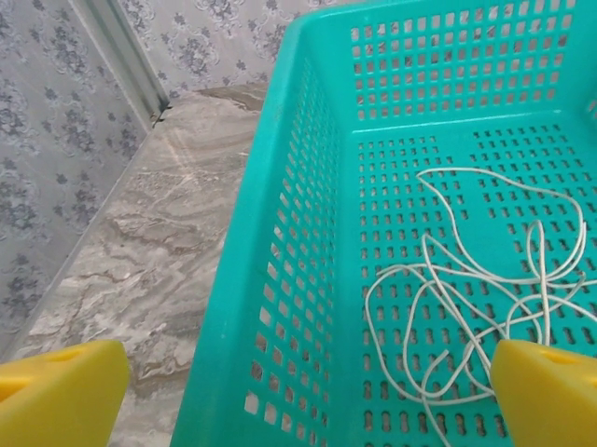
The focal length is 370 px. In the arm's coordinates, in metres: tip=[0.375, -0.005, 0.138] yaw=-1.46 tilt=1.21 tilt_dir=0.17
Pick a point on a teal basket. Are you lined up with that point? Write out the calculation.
Teal basket: pixel (388, 90)
Going straight down, the gripper lands: below the image
Gap right in the image ≈ 0.059 m
Gap up in the image ≈ 0.267 m
Image right, in the arm's axes = (cos(yaw), sin(yaw)) = (cos(-1.46), sin(-1.46)) = (0.111, -0.994)
Image up, in the arm's axes = (-sin(yaw), cos(yaw)) = (0.994, 0.111)
Move = gap right · image right + gap up · image up = 0.059 · (0.111, -0.994) + 0.267 · (0.994, 0.111) = (0.272, -0.029) m
Goal = tip + move = (0.375, -0.005) + (0.272, -0.029) = (0.647, -0.034) m
Length of the move = √(0.272² + (-0.029)²) = 0.274 m
Lined up (within 0.02 m)? 0.274 ≥ 0.02, so no
